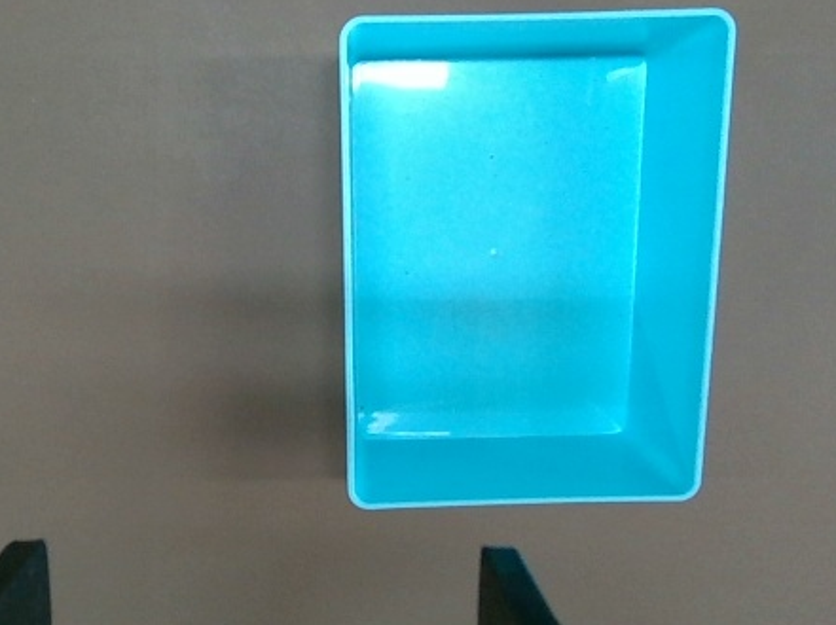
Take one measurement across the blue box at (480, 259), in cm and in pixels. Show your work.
Physical size ≈ 25.4 cm
Opposite edges: (346, 262), (717, 254)
Size in the image = √((717 - 346)² + (262 - 254)²) = 371 px
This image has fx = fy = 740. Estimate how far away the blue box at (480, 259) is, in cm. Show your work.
Depth = focal length × physical size / size in the image = 740 × 25.4 / 371 = 50.7 cm
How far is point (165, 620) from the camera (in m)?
0.62
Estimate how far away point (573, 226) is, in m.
0.56
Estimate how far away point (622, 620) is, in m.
0.62
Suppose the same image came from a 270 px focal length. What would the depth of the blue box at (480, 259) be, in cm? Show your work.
Depth = focal length × physical size / size in the image = 270 × 25.4 / 371 = 18.5 cm
